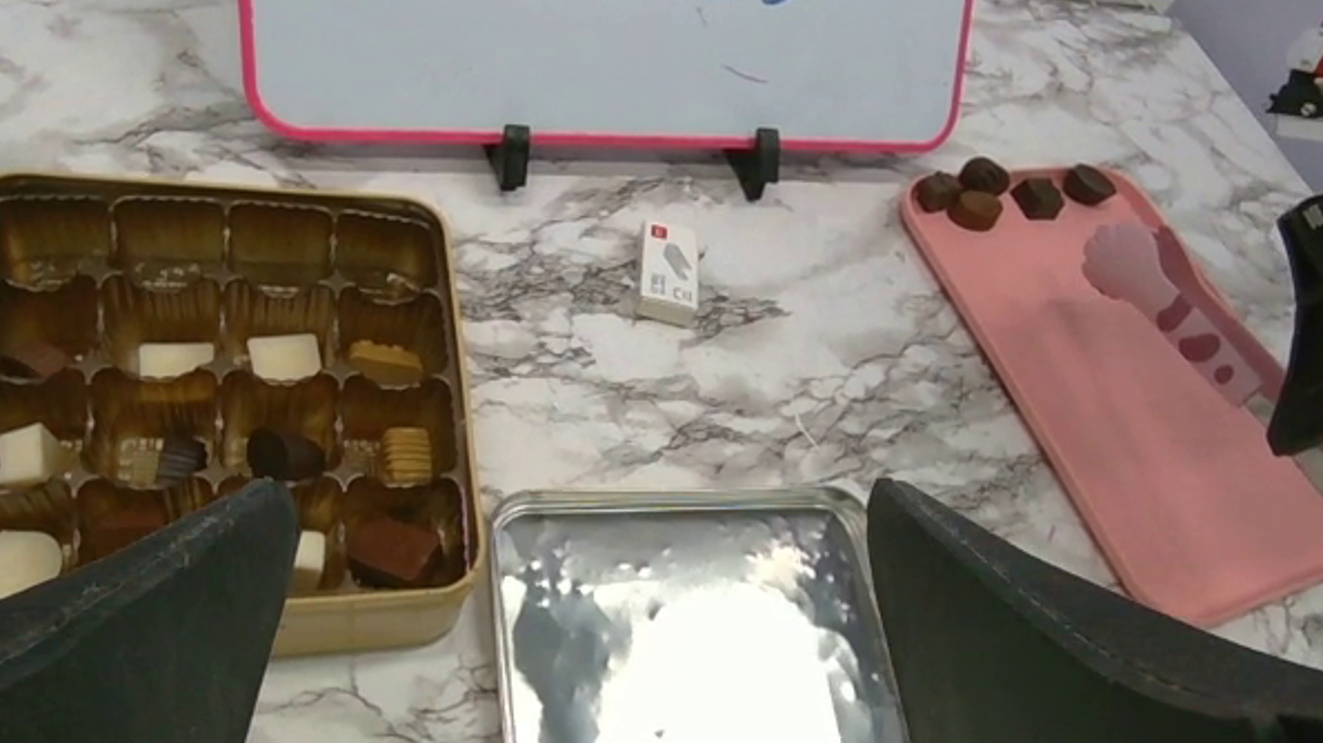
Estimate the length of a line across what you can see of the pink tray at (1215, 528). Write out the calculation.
Real size ≈ 26.9 cm
Edge pixels: (1030, 220), (1266, 602)
Size in the image = √((1266 - 1030)² + (602 - 220)²) = 449 px
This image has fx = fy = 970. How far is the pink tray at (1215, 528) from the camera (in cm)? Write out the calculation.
Distance = focal length × real size / size in the image = 970 × 26.9 / 449 = 58.1 cm
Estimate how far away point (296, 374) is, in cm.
38.7
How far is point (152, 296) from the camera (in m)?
0.37
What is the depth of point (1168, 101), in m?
0.81
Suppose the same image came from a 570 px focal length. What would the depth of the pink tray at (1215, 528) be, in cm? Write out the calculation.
Distance = focal length × real size / size in the image = 570 × 26.9 / 449 = 34.1 cm
